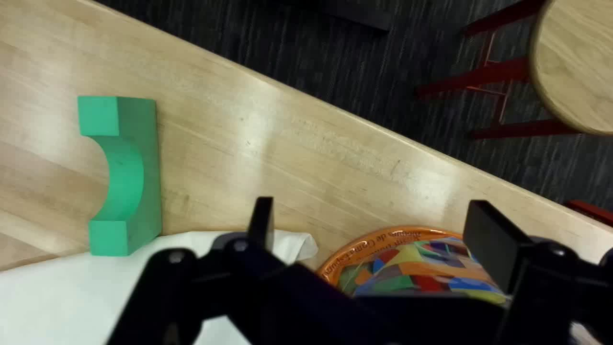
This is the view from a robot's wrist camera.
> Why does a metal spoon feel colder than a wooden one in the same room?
Metal conducts heat away from your hand faster than wood does.
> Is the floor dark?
Yes, it's dark
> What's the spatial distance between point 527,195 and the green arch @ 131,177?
16.8 inches.
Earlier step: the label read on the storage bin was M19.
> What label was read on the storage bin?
M19
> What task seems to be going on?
Possibly tabletop object handling with a gripper
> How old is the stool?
I can't tell the stool's age from a photo.
